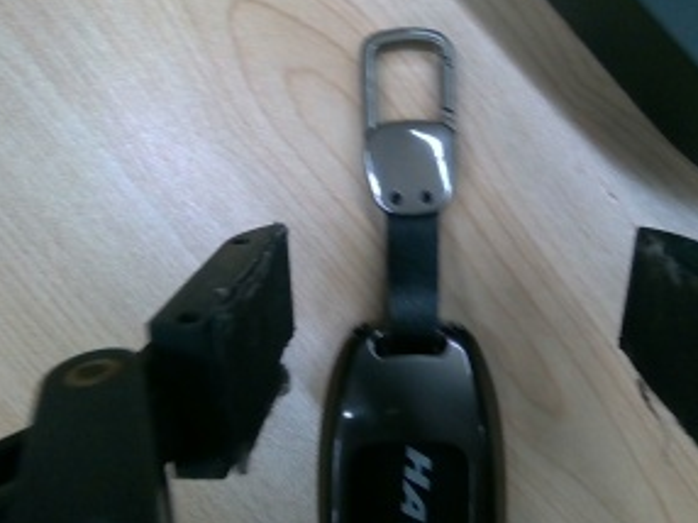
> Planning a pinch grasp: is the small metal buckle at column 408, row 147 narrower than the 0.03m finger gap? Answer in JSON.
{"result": true}
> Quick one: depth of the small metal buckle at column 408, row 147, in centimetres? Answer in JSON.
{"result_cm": 11.7}
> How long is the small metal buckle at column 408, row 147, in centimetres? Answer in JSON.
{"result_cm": 4.3}
